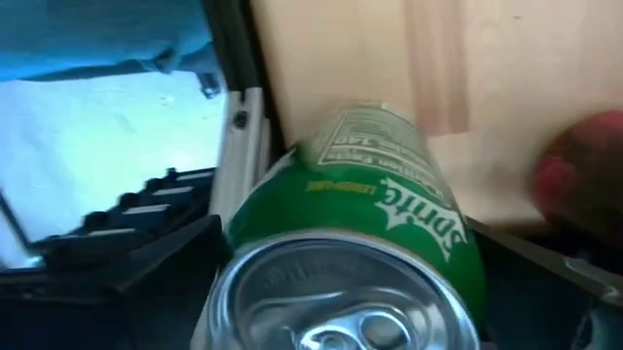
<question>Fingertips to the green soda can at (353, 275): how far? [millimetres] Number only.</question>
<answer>36</answer>
